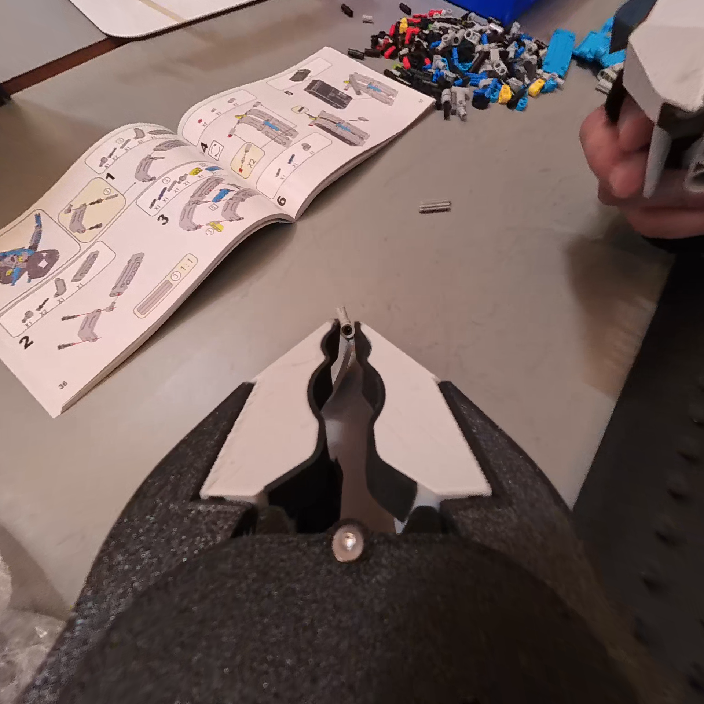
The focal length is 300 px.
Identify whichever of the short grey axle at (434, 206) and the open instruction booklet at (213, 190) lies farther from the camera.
The short grey axle.
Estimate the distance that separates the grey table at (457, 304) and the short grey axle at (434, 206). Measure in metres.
0.082 metres.
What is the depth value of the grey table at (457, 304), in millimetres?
194 millimetres.
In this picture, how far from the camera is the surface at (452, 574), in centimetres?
4.8 centimetres.
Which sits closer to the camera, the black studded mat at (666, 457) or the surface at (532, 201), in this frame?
The black studded mat at (666, 457).
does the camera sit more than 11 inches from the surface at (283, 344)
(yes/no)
No.
